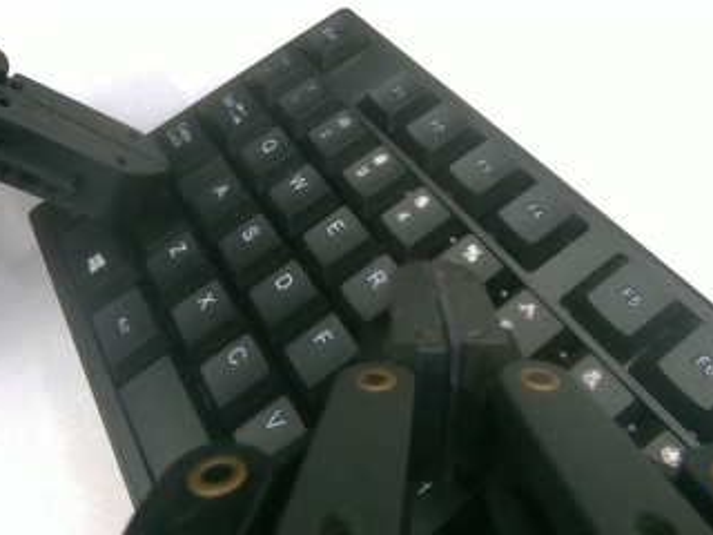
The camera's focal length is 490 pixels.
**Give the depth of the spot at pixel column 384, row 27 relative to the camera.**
19.0 centimeters or so.

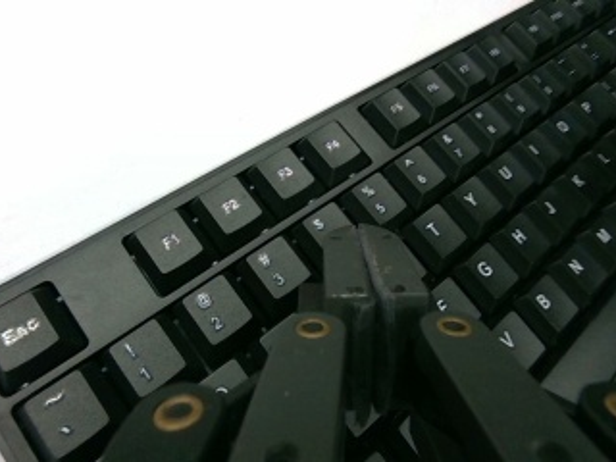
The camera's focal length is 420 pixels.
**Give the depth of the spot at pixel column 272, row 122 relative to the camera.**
15.9 centimeters or so.

